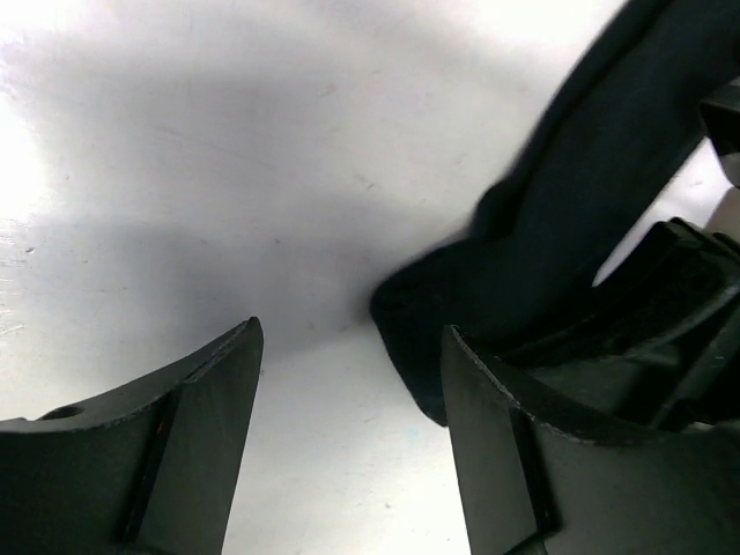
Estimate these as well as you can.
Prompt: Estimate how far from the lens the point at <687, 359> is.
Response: 15.5cm.

